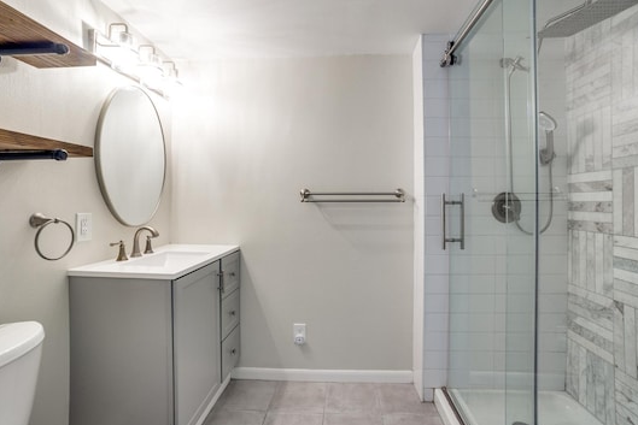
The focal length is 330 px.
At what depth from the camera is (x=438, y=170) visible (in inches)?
74.3

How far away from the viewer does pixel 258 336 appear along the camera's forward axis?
2.21 metres

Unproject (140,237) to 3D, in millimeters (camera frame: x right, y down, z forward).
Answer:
(-1027, 142, 1928)

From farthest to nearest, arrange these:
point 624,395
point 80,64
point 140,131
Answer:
point 140,131
point 624,395
point 80,64

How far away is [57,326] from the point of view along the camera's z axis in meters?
1.36

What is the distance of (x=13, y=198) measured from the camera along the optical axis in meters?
1.16

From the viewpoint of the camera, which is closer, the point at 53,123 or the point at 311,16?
the point at 53,123

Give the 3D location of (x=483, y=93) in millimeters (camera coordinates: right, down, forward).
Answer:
(766, -559, 1510)

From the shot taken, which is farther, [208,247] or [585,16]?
[208,247]

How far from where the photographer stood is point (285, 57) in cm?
212

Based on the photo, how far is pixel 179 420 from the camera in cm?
145

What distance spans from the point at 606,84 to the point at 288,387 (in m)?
2.27

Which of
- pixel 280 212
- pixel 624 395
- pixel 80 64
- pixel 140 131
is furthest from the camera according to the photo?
pixel 280 212

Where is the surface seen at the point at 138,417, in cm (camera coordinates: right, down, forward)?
(-75, 85, 142)

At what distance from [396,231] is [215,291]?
1.14m

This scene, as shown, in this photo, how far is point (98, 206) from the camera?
1.57 meters

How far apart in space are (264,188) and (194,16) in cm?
103

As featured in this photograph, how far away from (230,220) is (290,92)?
931 mm

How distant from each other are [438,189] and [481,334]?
778 millimetres

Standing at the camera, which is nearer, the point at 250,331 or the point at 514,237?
the point at 514,237

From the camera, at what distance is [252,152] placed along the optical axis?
85.0 inches

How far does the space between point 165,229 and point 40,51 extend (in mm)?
1316

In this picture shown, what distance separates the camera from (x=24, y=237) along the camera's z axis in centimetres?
121
